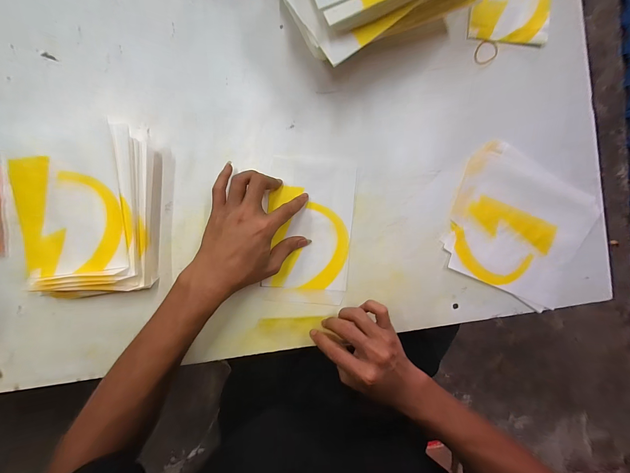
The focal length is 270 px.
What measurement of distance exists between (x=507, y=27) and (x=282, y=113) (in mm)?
366

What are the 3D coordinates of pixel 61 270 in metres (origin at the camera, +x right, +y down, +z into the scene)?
(-0.300, 0.041, 0.314)

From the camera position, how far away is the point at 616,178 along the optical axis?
61.60 inches

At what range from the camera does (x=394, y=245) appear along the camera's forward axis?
37.8cm

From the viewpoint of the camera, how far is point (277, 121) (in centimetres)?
37.0

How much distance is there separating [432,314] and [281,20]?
0.471 m

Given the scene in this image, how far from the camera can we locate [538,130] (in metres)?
0.395

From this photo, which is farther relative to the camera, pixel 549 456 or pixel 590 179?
pixel 549 456

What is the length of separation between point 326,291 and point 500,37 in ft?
1.507

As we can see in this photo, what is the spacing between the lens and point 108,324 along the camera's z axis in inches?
14.09

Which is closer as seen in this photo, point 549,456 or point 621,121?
point 549,456

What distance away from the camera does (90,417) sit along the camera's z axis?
269mm

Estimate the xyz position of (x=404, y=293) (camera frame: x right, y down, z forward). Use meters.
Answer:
(0.127, 0.082, 0.379)

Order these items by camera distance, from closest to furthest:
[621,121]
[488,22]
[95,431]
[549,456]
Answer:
[95,431], [488,22], [549,456], [621,121]

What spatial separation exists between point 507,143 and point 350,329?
1.166 ft

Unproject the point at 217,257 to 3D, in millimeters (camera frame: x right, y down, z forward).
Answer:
(-107, 23, 291)

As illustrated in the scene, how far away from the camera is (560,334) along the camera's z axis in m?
1.259

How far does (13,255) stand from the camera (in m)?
0.353

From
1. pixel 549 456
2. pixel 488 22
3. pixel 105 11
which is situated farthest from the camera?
pixel 549 456

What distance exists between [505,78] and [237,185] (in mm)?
431

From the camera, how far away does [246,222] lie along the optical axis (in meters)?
0.296

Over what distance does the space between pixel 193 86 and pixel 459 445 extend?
1.874 feet
